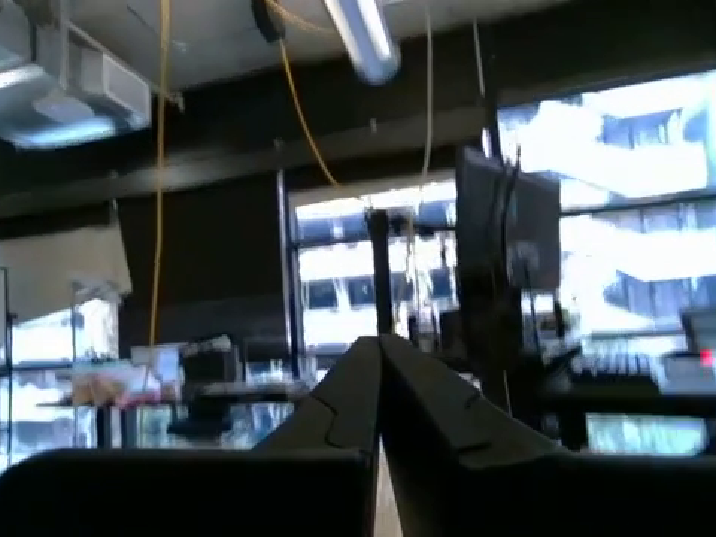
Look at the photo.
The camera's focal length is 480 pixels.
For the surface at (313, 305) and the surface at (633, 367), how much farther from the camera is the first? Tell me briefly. 2.27 m more distance.
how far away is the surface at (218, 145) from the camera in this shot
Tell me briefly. About 3.49 m from the camera.
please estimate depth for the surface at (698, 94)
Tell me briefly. Somewhere near 3.20 m.
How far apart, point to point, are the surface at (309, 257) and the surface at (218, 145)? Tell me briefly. roughly 1.08 m
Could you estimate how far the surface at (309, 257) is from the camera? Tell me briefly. Around 3.38 m.
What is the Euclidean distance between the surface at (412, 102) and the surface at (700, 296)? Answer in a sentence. It's about 2.19 m.
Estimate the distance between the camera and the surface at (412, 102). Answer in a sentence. I'd estimate 3.28 m.
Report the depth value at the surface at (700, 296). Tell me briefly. Somewhere near 3.15 m.
